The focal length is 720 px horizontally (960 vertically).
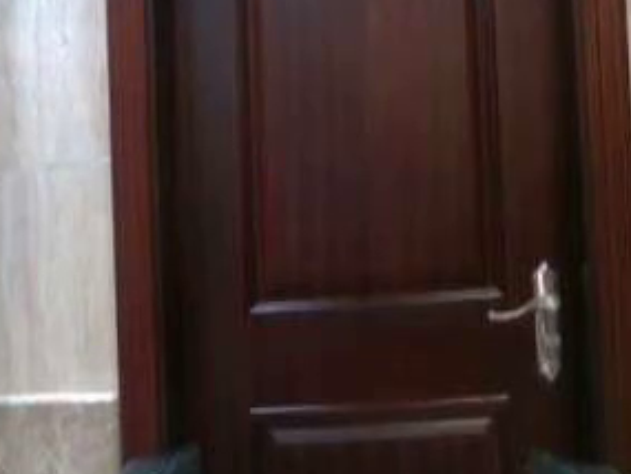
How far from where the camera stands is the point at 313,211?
4.164ft

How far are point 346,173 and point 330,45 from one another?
17.2cm

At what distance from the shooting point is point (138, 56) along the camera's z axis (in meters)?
1.18

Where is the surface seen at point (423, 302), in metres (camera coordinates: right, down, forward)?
(0.186, 0.084, 1.244)

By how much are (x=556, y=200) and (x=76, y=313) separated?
0.82 meters

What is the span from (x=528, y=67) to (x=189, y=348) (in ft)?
2.27

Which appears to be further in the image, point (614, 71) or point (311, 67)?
point (311, 67)

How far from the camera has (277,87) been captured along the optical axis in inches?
50.39

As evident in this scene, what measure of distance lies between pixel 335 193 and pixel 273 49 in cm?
22.2

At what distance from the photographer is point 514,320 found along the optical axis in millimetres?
1219

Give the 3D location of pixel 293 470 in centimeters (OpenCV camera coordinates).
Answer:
(-4.0, 30.5, 126.0)

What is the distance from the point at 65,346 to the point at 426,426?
0.61 m

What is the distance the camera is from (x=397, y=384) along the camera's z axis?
124.6 centimetres

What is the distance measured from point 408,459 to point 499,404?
17.0cm

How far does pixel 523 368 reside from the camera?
1.22 metres

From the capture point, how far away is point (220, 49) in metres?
1.29

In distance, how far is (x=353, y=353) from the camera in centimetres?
125.6

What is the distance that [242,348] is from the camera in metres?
1.27

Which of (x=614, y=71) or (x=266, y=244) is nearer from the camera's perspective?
(x=614, y=71)

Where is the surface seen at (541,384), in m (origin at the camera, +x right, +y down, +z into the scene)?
(0.379, 0.186, 1.209)
